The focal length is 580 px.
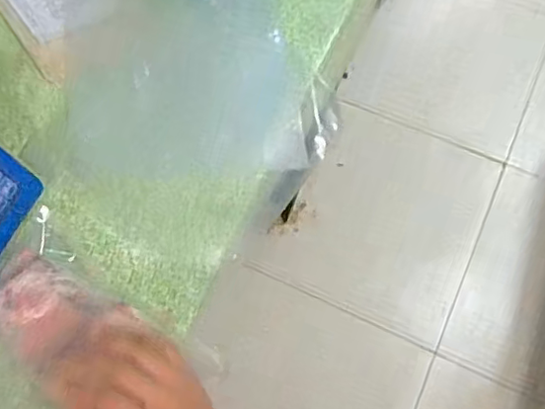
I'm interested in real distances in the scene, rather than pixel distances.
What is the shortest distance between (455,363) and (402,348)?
0.380ft

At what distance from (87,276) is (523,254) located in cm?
129.0

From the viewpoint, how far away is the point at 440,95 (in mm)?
1970

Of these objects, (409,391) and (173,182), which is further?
(409,391)

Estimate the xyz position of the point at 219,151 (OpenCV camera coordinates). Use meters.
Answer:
(-0.059, -0.054, 0.633)

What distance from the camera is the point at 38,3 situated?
0.696 meters

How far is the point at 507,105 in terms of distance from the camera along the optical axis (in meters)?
1.916

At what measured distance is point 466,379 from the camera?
1.342 metres

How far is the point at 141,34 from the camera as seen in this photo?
27.72 inches

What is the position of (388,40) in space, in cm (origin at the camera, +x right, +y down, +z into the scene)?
(34.3, -50.0, 199.9)

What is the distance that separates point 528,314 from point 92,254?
4.268ft

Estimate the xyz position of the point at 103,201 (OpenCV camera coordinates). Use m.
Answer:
(-0.175, -0.004, 0.588)

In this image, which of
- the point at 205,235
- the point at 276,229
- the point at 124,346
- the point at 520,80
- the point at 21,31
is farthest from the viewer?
the point at 520,80

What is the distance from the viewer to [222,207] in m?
0.597

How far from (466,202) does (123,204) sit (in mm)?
1213

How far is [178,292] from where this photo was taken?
21.61 inches

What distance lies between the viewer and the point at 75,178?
59.3cm

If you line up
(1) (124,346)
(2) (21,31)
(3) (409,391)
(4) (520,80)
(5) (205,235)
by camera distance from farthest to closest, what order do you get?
(4) (520,80), (3) (409,391), (2) (21,31), (5) (205,235), (1) (124,346)

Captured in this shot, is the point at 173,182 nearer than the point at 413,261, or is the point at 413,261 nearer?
the point at 173,182

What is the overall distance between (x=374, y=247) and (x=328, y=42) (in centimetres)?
89.4

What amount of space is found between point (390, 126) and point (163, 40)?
1.095m

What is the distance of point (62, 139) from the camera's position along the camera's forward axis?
2.015ft

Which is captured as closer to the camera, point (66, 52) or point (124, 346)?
point (124, 346)
